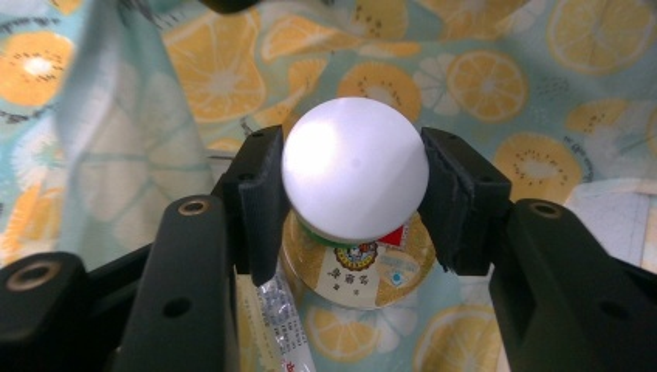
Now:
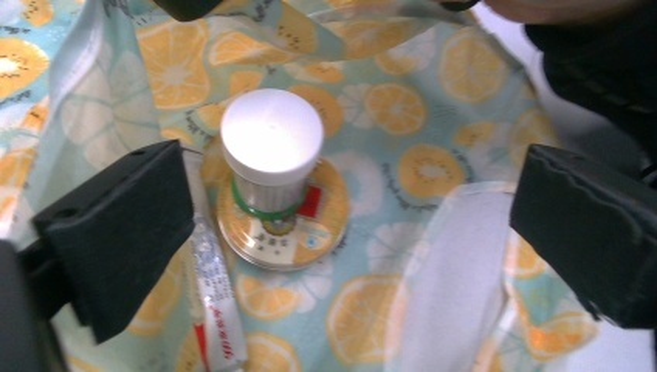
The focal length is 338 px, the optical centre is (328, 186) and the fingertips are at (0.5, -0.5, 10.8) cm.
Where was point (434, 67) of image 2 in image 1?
[541, 27]
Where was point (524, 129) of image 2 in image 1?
out of view
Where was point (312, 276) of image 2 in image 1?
[394, 308]
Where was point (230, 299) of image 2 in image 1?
[302, 346]
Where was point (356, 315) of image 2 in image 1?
[449, 357]
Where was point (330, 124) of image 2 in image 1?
[406, 112]
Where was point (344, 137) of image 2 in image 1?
[424, 128]
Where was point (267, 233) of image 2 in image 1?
[342, 267]
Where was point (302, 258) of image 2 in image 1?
[387, 298]
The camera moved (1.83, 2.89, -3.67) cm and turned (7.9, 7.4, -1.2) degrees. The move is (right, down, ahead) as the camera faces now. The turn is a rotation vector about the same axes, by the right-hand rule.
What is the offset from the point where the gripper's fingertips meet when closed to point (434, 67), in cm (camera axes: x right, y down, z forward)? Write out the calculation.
Same point in image 1: (541, 27)
Lens distortion: small
Corrected for the turn = (541, 27) rotated by (-7.9, -7.4, 1.2) degrees = (478, 93)
Shift in x = 478 - 434 = 44 px
Pixels from centre = 478 - 328 = 150 px
Depth = (focal length * move right - pixels from centre * move ahead) / shift = (338 * 1.83 - 150 * (-3.67)) / 44 = (618.54 - (-550.5)) / 44 = 1169.04 / 44 = 26.6 cm
Right of the camera = (x - centre x) * depth / focal length = (434 - 328) * 26.6 / 338 = 8.3 cm
Down from the camera = (y - centre y) * depth / focal length = (67 - 186) * 26.6 / 338 = -9.4 cm
Offset = (right, down, depth) - fingertips = (8.3, -9.4, 26.6) - (0.5, -0.5, 10.8) = (7.8, -8.9, 15.8) cm
Between the fingers? no
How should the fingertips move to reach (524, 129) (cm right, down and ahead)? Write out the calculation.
Same point in image 1: out of view, so can't triangulate
Estimated depth ≈ 23.4 cm
Right of the camera = (x - centre x) * depth / focal length = (524 - 328) * 23.4 / 338 = 13.6 cm
Down from the camera = (y - centre y) * depth / focal length = (129 - 186) * 23.4 / 338 = -3.9 cm
Offset = (right, down, depth) - fingertips = (13.6, -3.9, 23.4) - (0.5, -0.5, 10.8) = (13.1, -3.4, 12.6) cm
Between the fingers? no
